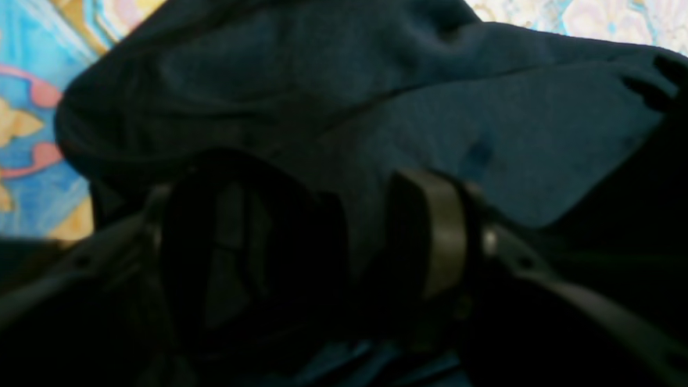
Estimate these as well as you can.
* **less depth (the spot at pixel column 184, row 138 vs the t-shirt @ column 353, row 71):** the spot at pixel column 184, row 138
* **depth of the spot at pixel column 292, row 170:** 0.121 meters
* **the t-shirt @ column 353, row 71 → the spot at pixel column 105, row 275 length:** 0.106 meters
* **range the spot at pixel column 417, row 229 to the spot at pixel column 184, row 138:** 0.070 meters
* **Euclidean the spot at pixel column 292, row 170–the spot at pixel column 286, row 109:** 0.022 meters
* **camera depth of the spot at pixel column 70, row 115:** 0.111 meters
